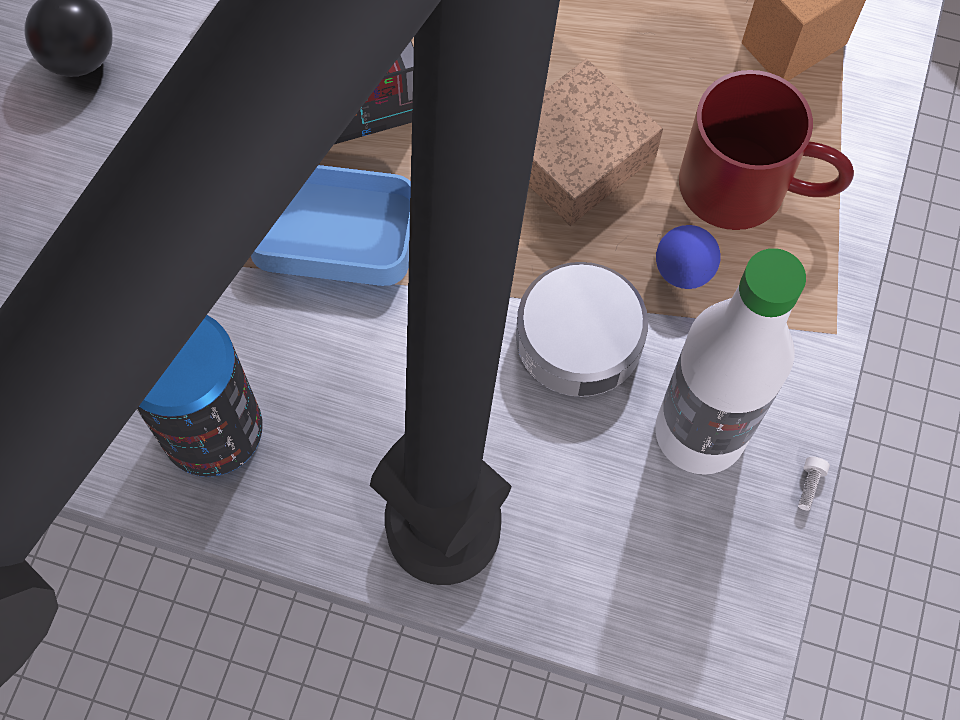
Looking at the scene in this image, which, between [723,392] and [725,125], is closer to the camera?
[723,392]

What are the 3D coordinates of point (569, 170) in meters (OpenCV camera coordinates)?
(0.060, -0.127, 0.906)

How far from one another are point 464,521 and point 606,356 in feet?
0.59

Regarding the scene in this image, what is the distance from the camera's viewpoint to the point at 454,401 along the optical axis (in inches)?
23.78

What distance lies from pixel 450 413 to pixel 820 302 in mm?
390

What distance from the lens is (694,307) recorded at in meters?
0.91

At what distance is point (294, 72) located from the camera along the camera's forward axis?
1.017 feet

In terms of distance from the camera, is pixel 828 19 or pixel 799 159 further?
pixel 828 19

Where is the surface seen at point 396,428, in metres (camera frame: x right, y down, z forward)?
(-0.054, 0.045, 0.877)

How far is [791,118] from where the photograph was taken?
2.955 ft

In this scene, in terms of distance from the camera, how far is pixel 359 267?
893 mm

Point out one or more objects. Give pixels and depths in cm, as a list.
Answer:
- tray [342,229]: 92.8 cm
- bottle [731,367]: 72.3 cm

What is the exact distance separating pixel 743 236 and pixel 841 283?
7.4cm

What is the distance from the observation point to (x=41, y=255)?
0.33 meters

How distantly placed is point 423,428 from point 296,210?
0.34m

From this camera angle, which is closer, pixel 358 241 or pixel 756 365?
pixel 756 365

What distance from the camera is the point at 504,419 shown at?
880 mm

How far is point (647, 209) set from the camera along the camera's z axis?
0.94 m
